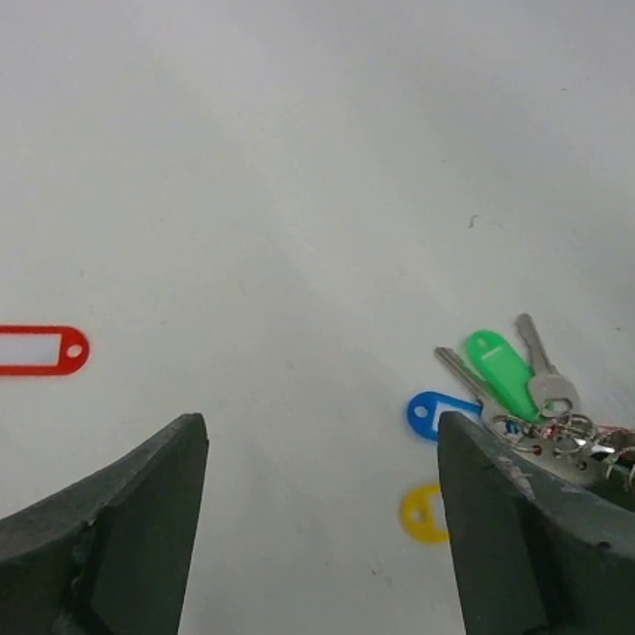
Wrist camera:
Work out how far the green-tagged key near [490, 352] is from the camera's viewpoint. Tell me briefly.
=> Around 25.6 centimetres.
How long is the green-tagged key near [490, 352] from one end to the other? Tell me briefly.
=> Approximately 4.4 centimetres.
